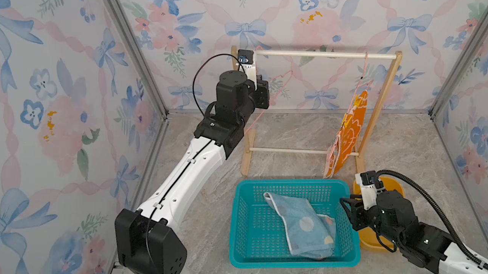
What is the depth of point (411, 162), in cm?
107.0
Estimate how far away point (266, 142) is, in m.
1.13
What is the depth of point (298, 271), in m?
0.83
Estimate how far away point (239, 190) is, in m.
0.88
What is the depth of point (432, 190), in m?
1.00
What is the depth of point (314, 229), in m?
0.86
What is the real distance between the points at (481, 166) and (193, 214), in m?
1.00
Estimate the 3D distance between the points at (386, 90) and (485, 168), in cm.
49.1
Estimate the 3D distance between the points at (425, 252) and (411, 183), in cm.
14.0
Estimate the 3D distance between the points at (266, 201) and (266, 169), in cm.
17.4
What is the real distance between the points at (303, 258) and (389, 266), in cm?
25.6
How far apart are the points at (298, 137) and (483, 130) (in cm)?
65.1
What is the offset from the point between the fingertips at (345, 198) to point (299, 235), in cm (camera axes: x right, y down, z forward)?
-12.8, 11.9, 4.6
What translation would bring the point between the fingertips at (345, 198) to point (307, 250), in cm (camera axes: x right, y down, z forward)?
-10.5, 15.6, 2.5
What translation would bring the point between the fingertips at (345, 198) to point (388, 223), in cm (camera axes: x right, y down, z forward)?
5.2, 1.5, -19.1
